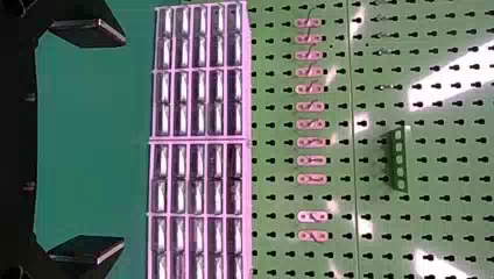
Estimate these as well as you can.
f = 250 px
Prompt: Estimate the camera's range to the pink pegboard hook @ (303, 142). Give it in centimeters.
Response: Approx. 69.2 cm

